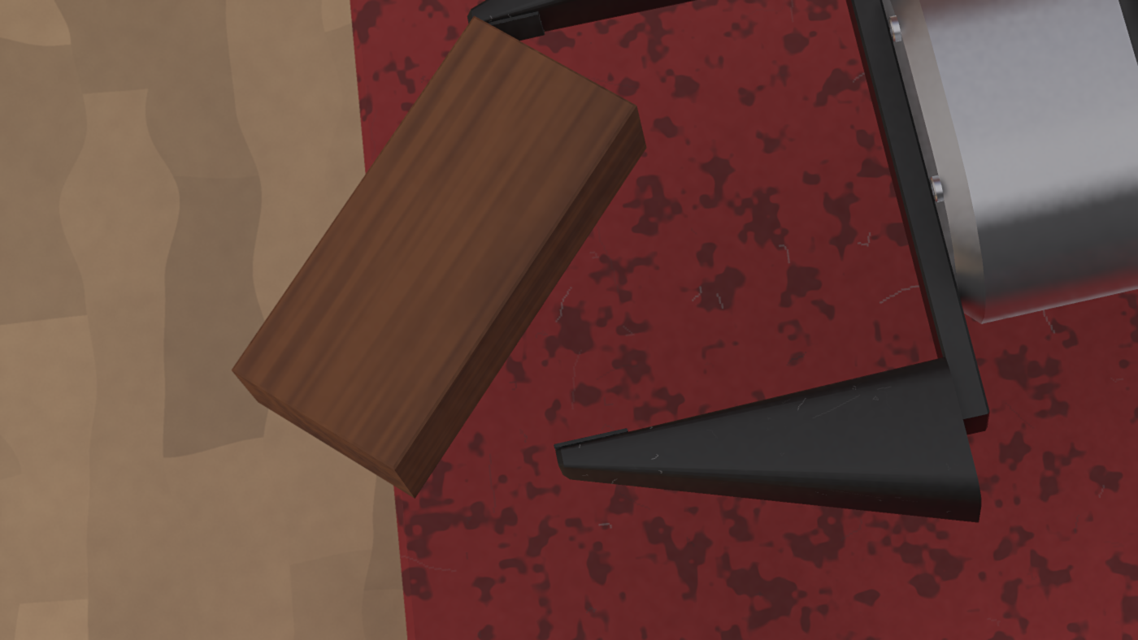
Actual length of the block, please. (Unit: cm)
8.9
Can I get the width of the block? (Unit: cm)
4.4
